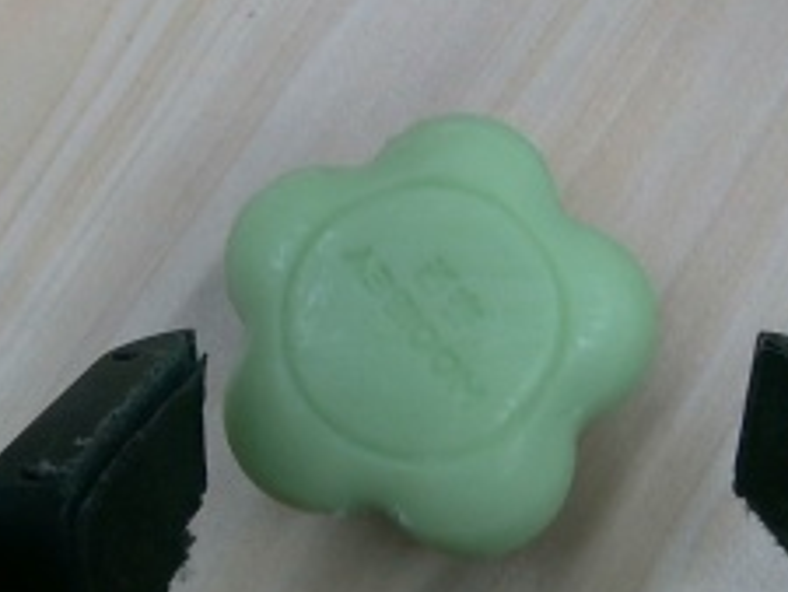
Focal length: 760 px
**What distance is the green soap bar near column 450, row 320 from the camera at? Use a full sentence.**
The distance from the camera to the green soap bar near column 450, row 320 is 104 millimetres.

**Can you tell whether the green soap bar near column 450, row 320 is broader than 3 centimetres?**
Yes

